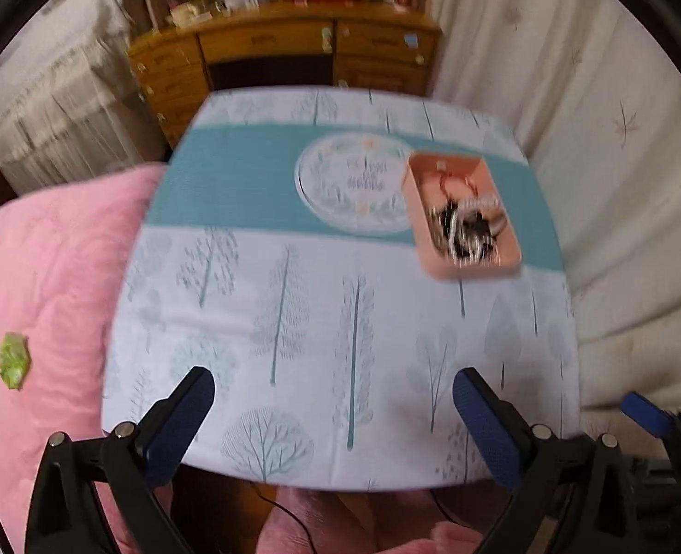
### Quick one: depth of pixel (180, 335) in inches?
11.5

### Range to pixel (263, 182) in inches?
15.0

### What's the camera's distance to pixel (144, 276) in inches?
12.5

### pixel (452, 253) or pixel (327, 468) nearer to camera
pixel (327, 468)

### farther from camera: pixel (254, 102) than pixel (331, 352)? Answer yes or no.
Yes.

### If you stretched a string from pixel (144, 276) straight to pixel (452, 253), how long would it be in inches?
15.8

### how far is it pixel (263, 182) to pixel (331, 352)
In inches, please.
10.0

